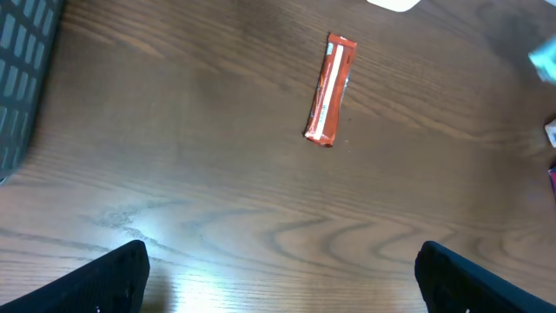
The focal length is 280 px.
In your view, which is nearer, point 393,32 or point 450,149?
point 393,32

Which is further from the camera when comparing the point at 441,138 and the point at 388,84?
the point at 441,138

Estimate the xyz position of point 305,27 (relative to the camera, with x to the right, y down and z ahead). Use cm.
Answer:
(3.9, -20.1, 43.7)

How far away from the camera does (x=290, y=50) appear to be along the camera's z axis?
0.43 meters

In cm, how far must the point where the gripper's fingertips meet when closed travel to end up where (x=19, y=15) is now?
30.0

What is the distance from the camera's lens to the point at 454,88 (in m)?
0.54

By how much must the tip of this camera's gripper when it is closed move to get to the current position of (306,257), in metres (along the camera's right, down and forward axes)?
(0.042, 0.124, 0.347)

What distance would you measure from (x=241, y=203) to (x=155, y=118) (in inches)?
6.43

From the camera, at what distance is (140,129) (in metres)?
0.37

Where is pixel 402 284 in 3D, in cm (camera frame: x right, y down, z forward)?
(22.0, 22.9, 50.3)

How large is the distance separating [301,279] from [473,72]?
51.0 centimetres

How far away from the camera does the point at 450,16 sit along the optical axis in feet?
1.74

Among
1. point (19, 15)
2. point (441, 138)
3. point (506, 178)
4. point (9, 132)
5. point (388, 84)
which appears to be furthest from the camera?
point (506, 178)

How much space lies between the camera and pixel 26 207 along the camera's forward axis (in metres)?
0.33

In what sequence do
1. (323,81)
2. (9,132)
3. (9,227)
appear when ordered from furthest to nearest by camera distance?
(323,81) > (9,227) > (9,132)

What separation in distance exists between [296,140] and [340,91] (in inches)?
4.26

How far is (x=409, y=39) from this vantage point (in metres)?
0.50

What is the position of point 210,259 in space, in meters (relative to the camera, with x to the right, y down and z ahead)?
(-0.098, 0.144, 0.396)

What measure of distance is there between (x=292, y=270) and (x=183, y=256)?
0.16 m

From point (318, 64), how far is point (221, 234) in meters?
0.30

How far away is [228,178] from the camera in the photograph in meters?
0.40

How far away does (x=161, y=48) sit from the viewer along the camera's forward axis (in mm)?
373

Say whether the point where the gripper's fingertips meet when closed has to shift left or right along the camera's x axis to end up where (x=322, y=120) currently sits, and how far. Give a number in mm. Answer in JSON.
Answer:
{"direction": "right", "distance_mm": 67}

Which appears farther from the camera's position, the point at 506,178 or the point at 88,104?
the point at 506,178

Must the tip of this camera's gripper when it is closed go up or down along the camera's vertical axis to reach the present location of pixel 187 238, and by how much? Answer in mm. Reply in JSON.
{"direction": "down", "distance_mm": 78}

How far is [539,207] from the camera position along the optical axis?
0.62m

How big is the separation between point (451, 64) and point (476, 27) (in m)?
0.10
